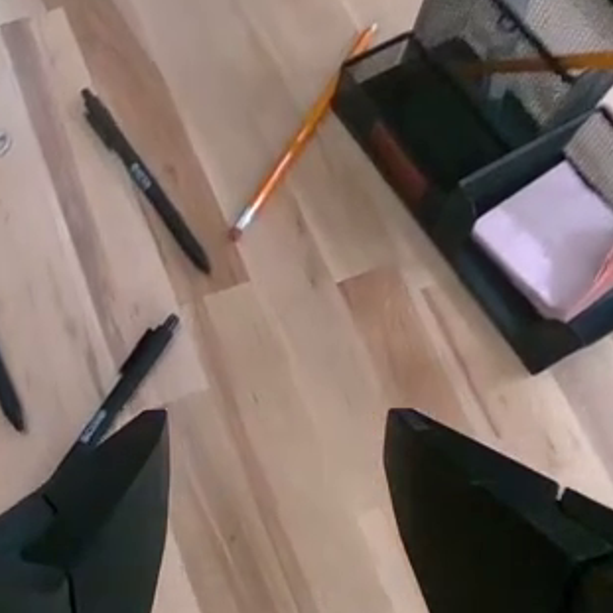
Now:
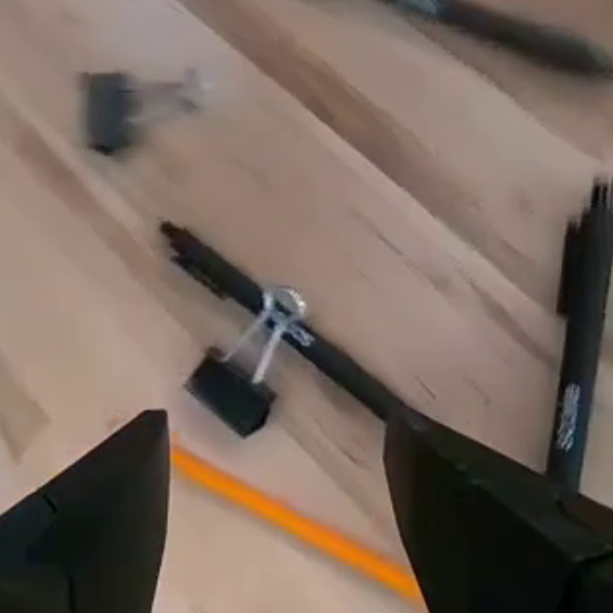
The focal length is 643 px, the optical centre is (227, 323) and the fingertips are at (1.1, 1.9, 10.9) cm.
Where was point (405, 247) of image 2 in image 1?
[64, 300]
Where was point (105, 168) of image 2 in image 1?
out of view
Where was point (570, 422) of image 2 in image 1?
[92, 429]
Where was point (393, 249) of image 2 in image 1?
[57, 297]
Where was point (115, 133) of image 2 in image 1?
out of view
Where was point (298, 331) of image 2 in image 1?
out of view
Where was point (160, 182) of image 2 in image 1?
out of view
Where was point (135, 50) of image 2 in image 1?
out of view
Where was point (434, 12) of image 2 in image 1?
[145, 188]
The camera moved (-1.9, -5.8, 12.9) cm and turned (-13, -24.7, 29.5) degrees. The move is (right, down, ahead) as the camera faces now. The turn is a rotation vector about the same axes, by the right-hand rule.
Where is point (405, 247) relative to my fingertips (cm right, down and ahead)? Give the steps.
Match in image 1: (64, 300)
Lens distortion: small
With the camera's turn undone = (64, 300) rotated by (13, 24.7, -29.5) degrees = (306, 170)
Shift in x = 306 − 405 = -99 px
Pixels from centre = 306 − 227 = 79 px
Depth = (focal length × move right − pixels from centre × move ahead) / shift = (643 × (-1.9) − 79 × 12.9) / (-99) = (-1221.7 − 1019.1) / (-99) = -2240.8 / (-99) = 22.6 cm
Right of the camera = (x − centre x) × depth / focal length = (405 − 227) × 22.6 / 643 = 6.3 cm
Down from the camera = (y − centre y) × depth / focal length = (247 − 323) × 22.6 / 643 = -2.7 cm
From the fingertips = (right, down, depth) − fingertips = (6.3, -2.7, 22.6) − (1.1, 1.9, 10.9) = (5.2, -4.6, 11.7) cm
Between the fingers? no
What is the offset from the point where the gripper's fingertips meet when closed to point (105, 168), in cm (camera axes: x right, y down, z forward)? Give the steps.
Match in image 1: out of view, so can't triangulate
Depth by eye ≈ 28.3 cm
Right of the camera = (x − centre x) × depth / focal length = (105 − 227) × 28.3 / 643 = -5.4 cm
Down from the camera = (y − centre y) × depth / focal length = (168 − 323) × 28.3 / 643 = -6.8 cm
From the fingertips = (right, down, depth) − fingertips = (-5.4, -6.8, 28.3) − (1.1, 1.9, 10.9) = (-6.5, -8.7, 17.4) cm
Between the fingers? no
